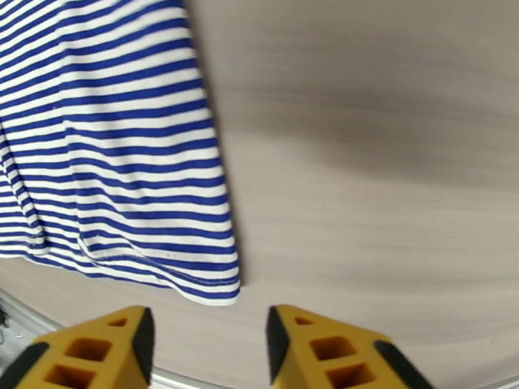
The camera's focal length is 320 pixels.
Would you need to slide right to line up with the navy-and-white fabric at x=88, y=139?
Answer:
no
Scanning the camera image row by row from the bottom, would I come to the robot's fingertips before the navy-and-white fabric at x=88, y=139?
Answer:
yes
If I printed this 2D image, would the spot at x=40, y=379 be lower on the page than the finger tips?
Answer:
yes
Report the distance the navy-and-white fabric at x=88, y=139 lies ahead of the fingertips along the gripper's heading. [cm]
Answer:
9.3 cm
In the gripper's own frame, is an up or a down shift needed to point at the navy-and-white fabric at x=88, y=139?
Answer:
up
